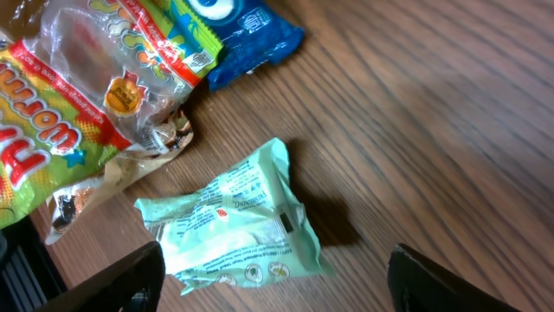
What's the camera depth reading for the surface at <226, 268>?
approximately 15.9 cm
The surface at <379, 13> — depth?
approximately 14.9 cm
dist the surface at <167, 22> to the surface at <226, 268>?
approximately 14.1 cm
What depth does the camera see the surface at <167, 22> at?
approximately 15.3 cm
What is the distance between the camera and the surface at <321, 85>?
approximately 16.6 cm
